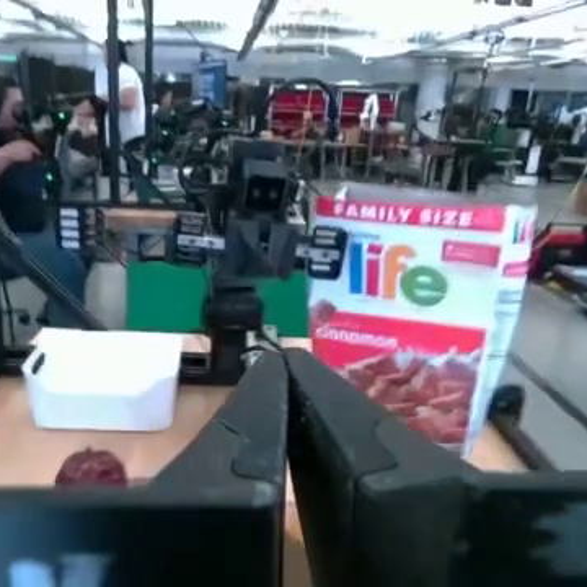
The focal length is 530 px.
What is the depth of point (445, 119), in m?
4.575
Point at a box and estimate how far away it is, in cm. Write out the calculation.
Location: (414, 312)
Endpoints: (310, 305), (513, 328)
Apparent span = sqrt((513 - 310)**2 + (328 - 305)**2) = 204 px
Physical span ~ 22.4 cm
Distance from the camera = focal length * physical span / apparent span = 530 * 22.4 / 204 = 58.2 cm
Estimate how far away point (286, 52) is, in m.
4.518
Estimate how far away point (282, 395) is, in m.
0.083
